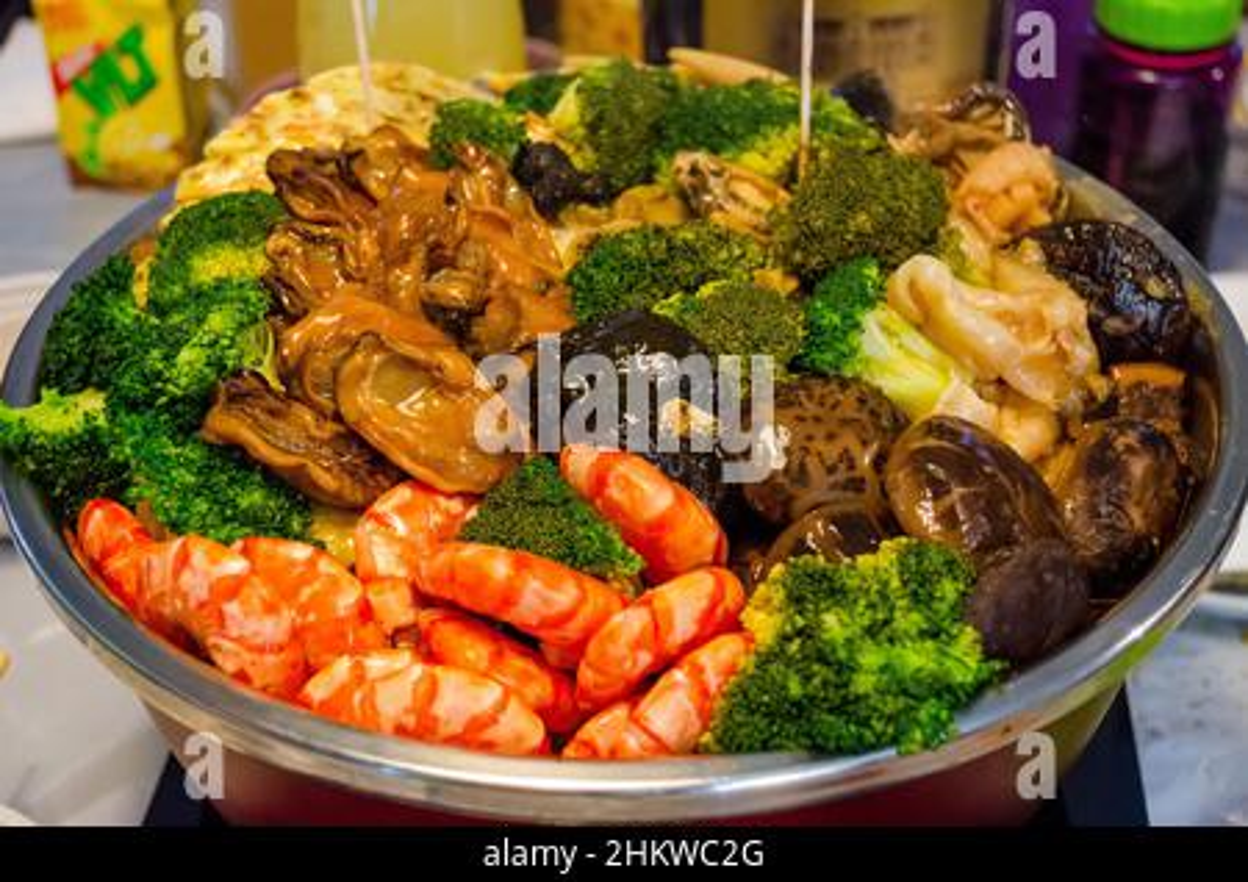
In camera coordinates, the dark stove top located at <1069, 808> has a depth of 63.9 cm.
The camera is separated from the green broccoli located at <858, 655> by 55.0 cm.
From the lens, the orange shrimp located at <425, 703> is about 55.2 cm away.
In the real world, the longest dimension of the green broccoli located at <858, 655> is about 7.0 cm.
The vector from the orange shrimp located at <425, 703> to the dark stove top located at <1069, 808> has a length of 18.6 cm.
